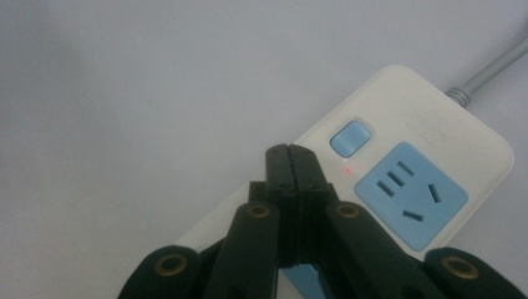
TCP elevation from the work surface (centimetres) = 3.1
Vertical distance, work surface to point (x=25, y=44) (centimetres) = 0.0
